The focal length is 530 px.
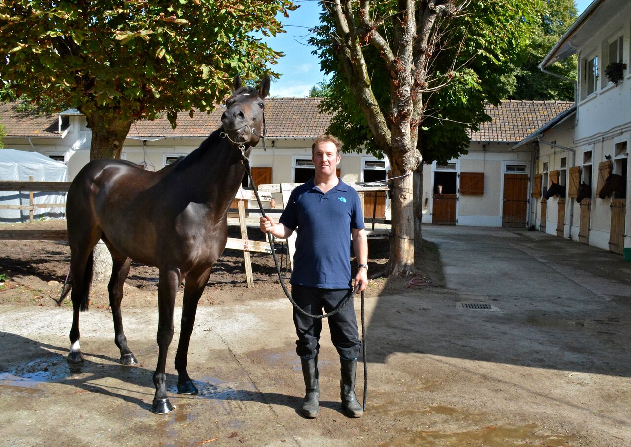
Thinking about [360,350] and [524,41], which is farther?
[524,41]

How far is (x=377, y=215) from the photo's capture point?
25.1 metres

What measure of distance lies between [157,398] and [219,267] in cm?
581

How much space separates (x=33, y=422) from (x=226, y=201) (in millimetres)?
1789

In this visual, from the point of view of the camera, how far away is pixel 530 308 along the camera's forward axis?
22.7ft

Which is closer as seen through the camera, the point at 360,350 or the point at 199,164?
the point at 199,164

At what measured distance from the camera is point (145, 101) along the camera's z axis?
686 centimetres

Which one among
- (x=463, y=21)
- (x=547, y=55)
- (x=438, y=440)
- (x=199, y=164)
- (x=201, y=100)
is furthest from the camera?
(x=547, y=55)

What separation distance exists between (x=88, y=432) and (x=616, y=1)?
1399 cm

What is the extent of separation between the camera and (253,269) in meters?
9.06

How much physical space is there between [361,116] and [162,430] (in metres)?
10.3

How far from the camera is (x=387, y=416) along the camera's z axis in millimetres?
3447

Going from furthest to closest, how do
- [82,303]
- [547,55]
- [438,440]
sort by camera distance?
[547,55] > [82,303] > [438,440]

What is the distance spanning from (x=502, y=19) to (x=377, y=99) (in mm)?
3302

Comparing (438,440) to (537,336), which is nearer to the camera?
(438,440)

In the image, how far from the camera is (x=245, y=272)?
8.92 metres

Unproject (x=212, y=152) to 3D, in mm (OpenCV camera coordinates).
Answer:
(-713, -488, 3691)

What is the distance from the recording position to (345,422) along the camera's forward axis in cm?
336

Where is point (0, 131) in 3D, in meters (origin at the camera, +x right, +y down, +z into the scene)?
(-13.64, -3.99, 23.17)

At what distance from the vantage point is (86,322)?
5656mm

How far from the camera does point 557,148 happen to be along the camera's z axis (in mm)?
18906

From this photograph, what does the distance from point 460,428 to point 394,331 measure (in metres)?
2.38

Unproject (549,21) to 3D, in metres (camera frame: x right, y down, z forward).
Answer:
(14.89, -12.80, 33.97)
